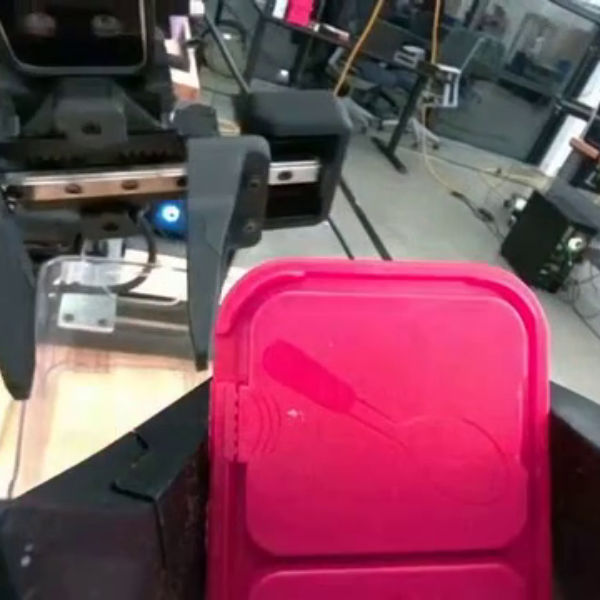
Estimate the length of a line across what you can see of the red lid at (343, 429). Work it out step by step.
Real size ≈ 4.8 cm
Endpoints: (210, 429), (545, 429)
Size in the image = 545 − 210 = 335 px
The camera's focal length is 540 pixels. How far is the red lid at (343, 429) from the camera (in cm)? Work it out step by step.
Distance = focal length × real size / size in the image = 540 × 4.8 / 335 = 7.7 cm
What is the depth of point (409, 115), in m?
4.48
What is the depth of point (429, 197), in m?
4.14
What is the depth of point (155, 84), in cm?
19.6
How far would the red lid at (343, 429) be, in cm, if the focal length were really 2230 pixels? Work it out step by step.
Distance = focal length × real size / size in the image = 2230 × 4.8 / 335 = 32.0 cm
